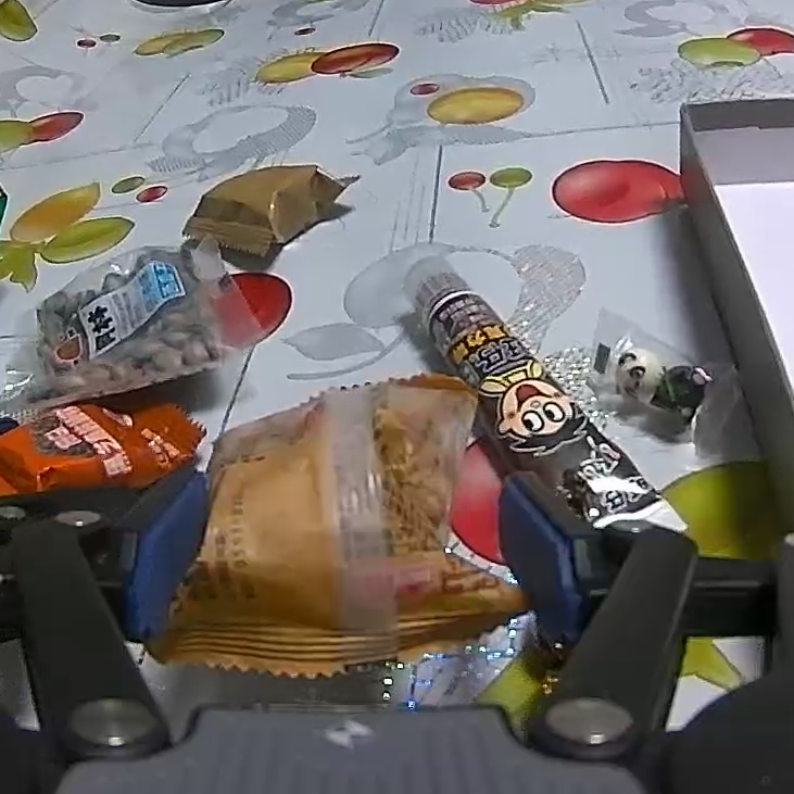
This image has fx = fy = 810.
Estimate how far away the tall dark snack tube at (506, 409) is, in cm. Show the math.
Real span ≈ 2.5 cm
Edge pixels: (484, 430), (548, 373)
Span in pixels = sqrt((548 - 484)^2 + (430 - 373)^2) = 86 px
Distance = focal length * real span / span in pixels = 810 * 2.5 / 86 = 23.5 cm
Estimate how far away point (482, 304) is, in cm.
26.0
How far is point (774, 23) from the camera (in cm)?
47.9
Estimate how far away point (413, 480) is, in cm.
12.8
